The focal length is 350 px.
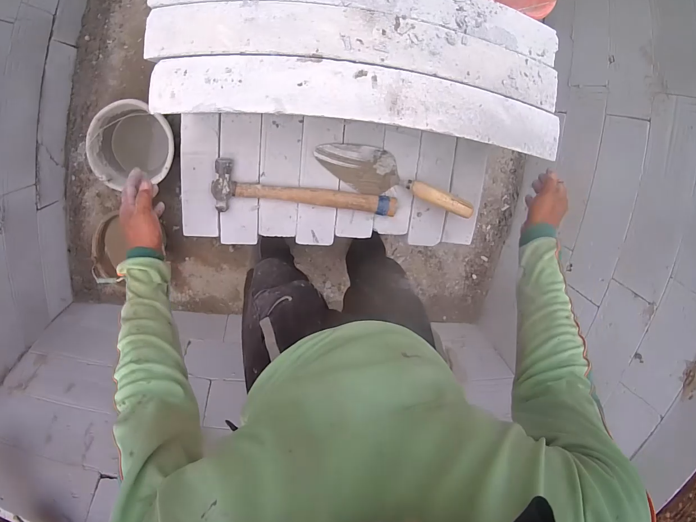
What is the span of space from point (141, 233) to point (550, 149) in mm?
619

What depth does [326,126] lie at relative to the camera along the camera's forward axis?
59.9 centimetres

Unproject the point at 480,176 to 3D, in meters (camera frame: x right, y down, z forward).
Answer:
(0.279, -0.175, 0.673)

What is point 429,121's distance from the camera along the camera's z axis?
42.3cm

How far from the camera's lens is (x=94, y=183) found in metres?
1.014

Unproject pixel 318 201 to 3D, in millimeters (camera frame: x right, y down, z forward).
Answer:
(-53, -106, 614)

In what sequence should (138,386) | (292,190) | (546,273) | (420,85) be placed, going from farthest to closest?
(292,190), (546,273), (420,85), (138,386)

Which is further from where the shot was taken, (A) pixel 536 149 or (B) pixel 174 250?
(B) pixel 174 250

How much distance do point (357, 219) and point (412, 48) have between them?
357mm

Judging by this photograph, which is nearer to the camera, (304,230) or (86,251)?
(304,230)

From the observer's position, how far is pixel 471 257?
142.2 cm

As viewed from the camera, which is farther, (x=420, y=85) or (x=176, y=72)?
(x=420, y=85)

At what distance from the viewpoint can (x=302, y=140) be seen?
597 millimetres

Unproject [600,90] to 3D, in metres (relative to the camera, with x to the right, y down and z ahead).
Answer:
(0.925, -0.605, 0.881)

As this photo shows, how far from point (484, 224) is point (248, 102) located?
121.1cm

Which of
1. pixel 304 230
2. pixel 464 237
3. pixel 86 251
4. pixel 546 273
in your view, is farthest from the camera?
pixel 86 251

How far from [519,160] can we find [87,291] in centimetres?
188.2

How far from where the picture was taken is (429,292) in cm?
146.7

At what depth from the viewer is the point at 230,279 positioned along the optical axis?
1.264m

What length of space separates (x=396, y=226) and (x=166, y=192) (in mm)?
884

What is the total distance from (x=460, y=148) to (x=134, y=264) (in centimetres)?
61.6

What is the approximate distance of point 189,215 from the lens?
24.07 inches

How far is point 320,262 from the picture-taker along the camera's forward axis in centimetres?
130.0
